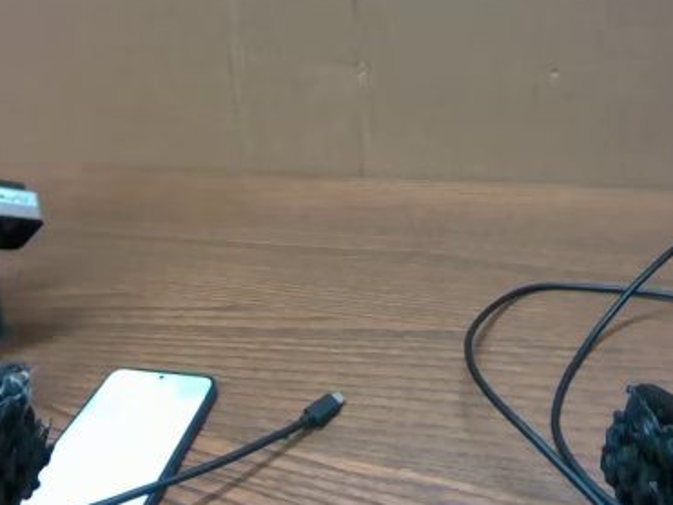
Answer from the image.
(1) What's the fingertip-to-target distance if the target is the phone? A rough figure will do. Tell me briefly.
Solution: Roughly 11 inches.
